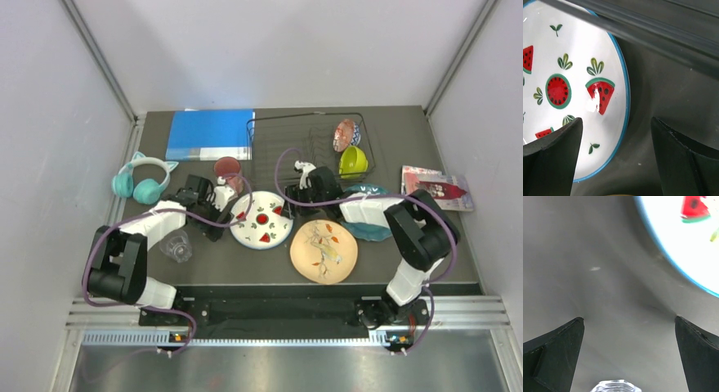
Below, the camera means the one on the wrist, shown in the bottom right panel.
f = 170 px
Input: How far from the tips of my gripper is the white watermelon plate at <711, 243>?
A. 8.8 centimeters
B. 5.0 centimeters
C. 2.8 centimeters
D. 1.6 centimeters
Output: A
